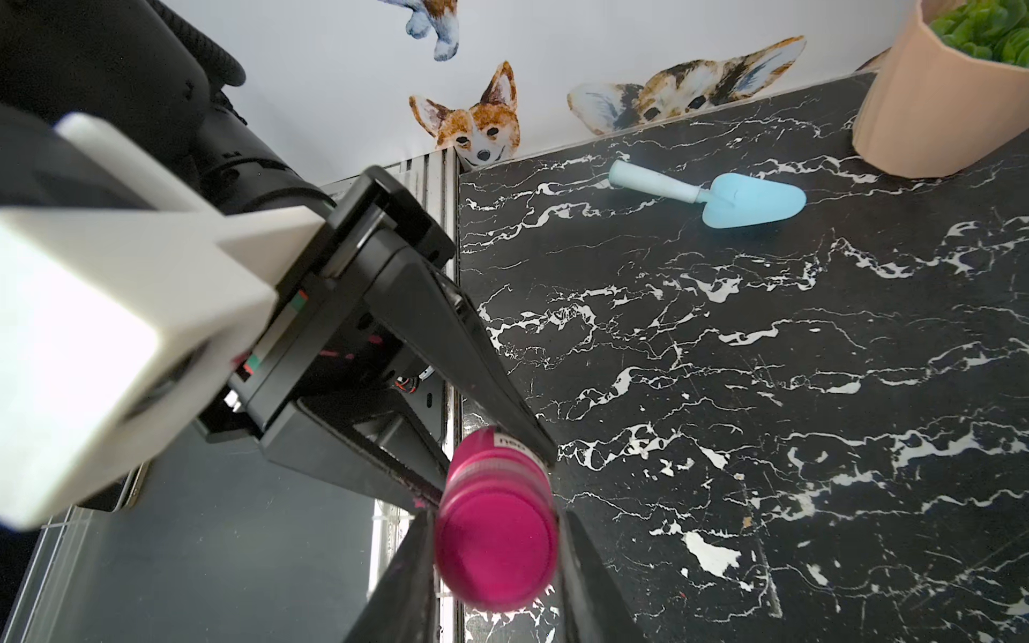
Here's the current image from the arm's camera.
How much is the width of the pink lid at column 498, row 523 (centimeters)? approximately 2.8 centimeters
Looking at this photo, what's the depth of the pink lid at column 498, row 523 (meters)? approximately 0.085 meters
